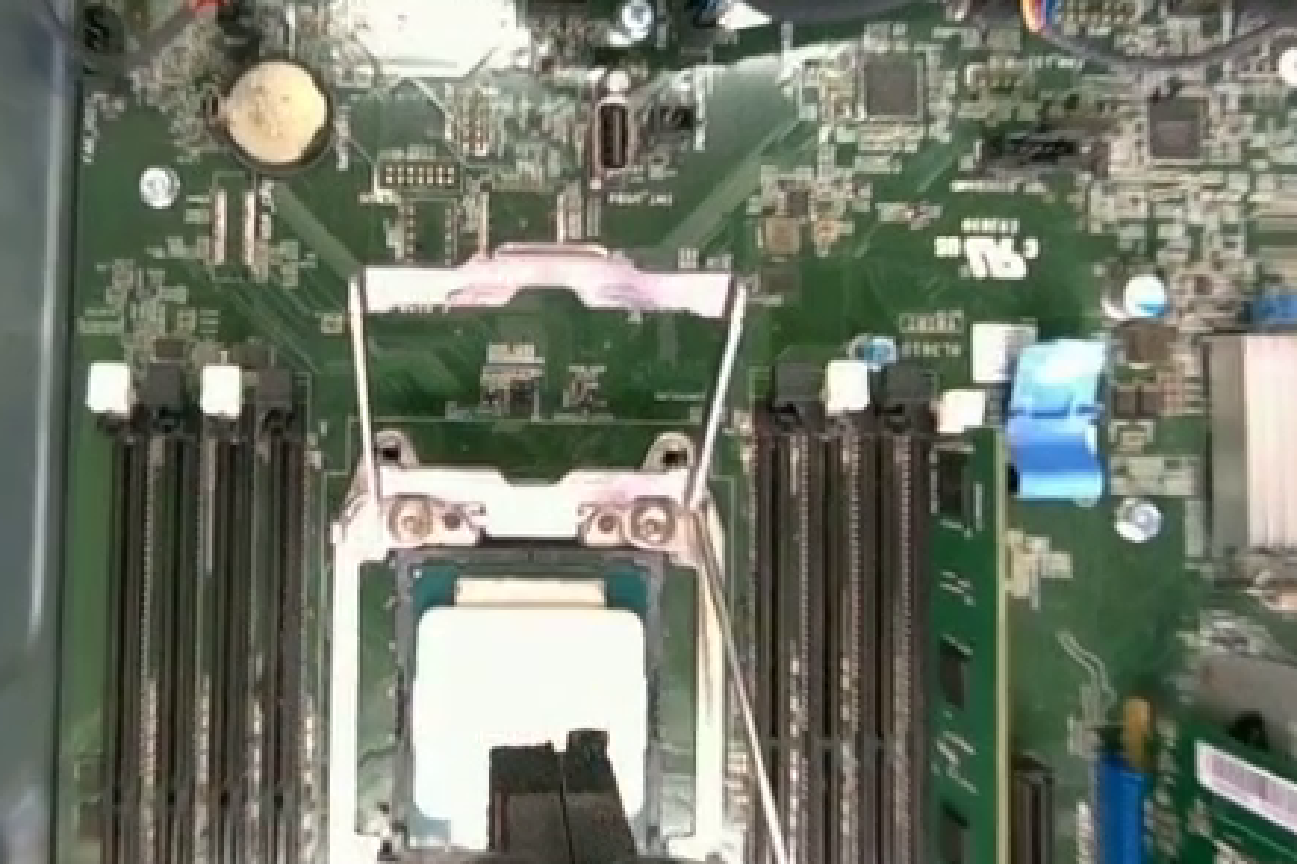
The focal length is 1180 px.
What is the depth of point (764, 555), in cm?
22.6
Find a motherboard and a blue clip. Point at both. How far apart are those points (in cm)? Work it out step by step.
Motherboard: pixel (888, 423), depth ~ 22.0 cm
Blue clip: pixel (1053, 432), depth ~ 22.8 cm
Offset in the image plane ~ 3.6 cm
Depth offset = 22.8 - 22.0 = 0.8 cm
Straight-line distance = sqrt(offset in the image plane**2 + depth offset**2) = sqrt(3.6**2 + 0.8**2) = 3.7 cm
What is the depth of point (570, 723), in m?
0.21
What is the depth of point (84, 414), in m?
0.23
